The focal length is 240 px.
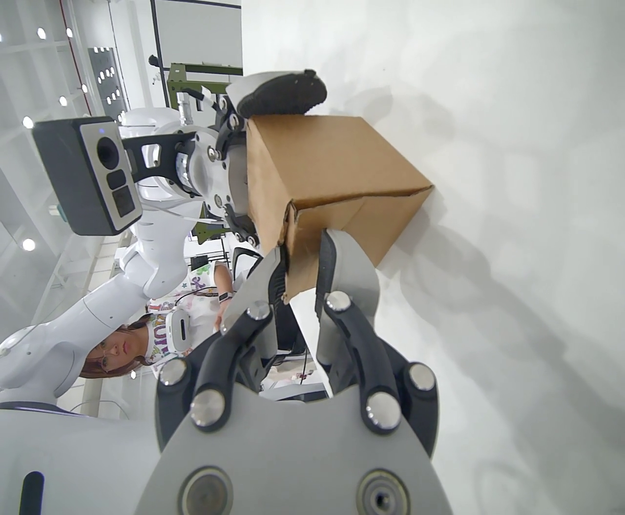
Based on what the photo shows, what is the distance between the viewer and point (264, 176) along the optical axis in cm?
13.1

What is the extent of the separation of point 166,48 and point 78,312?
1289 millimetres

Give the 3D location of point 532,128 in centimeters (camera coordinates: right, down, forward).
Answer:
(8.3, -4.2, 7.9)

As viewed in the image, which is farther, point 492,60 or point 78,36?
point 78,36

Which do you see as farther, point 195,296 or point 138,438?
point 195,296

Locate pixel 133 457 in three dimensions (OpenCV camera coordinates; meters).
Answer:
(-0.263, 0.323, 0.308)

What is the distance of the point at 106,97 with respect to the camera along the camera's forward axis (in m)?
4.485

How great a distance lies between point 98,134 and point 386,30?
17.9cm

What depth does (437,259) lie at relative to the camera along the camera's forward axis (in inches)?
5.17

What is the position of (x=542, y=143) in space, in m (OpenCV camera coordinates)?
(0.085, -0.036, 0.077)

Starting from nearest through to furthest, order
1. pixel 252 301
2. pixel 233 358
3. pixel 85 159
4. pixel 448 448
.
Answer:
1. pixel 233 358
2. pixel 252 301
3. pixel 85 159
4. pixel 448 448

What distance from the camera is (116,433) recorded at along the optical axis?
0.324m

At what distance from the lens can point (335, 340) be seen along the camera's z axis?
0.267 ft

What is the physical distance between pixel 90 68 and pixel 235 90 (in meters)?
6.750

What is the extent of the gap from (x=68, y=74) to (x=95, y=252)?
354.7cm

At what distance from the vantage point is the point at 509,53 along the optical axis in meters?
0.080

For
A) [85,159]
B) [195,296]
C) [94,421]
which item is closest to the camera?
[85,159]

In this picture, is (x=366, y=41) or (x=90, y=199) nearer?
(x=90, y=199)

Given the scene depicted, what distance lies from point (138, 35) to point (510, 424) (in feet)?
20.099

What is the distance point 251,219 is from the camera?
0.187 m

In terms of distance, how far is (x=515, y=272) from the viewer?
94 mm

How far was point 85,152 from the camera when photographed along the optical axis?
0.115 m

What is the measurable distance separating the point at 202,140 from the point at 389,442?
213 mm
